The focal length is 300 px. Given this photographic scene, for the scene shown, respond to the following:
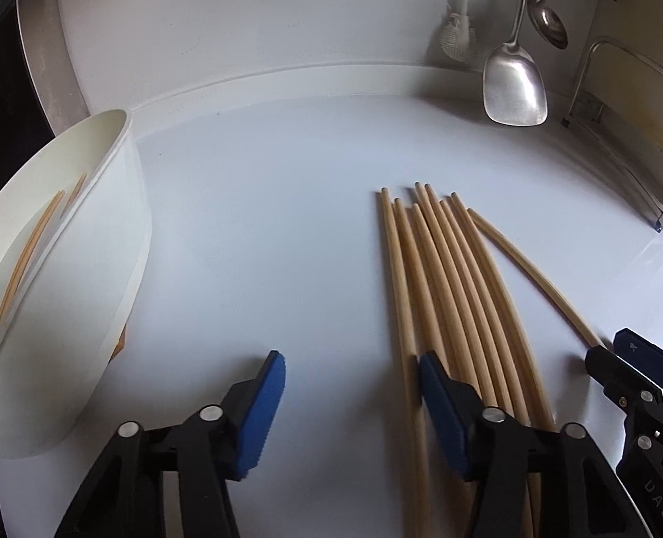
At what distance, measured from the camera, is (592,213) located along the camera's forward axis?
0.18 metres

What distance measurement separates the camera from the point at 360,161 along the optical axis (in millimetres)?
218

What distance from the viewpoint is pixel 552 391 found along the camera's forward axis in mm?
107

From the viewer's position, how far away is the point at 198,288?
15.6cm

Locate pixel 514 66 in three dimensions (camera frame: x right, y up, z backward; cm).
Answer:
(18.3, 21.5, -20.8)

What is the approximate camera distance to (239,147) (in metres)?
0.24

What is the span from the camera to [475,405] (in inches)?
3.01

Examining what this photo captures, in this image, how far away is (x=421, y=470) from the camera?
0.314 feet

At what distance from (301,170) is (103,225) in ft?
0.48

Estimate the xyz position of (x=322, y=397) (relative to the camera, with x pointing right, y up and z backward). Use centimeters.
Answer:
(-0.5, -5.5, -11.8)

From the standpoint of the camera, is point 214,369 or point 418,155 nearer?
point 214,369

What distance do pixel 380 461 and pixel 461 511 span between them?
4.3cm

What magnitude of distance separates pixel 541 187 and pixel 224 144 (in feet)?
0.95

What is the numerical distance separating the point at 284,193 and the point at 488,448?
0.19 meters

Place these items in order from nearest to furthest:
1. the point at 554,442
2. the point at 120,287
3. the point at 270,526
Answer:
the point at 554,442 → the point at 270,526 → the point at 120,287

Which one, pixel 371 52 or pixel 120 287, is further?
pixel 371 52

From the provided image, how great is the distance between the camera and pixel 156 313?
147mm

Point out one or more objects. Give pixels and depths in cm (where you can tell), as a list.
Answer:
- white counter (266,250): 16.8 cm
- ladle (550,24)
- white brush (458,34)
- white bowl (112,250): 11.4 cm
- metal spatula (514,92): 22.6 cm
- metal rack (651,154)
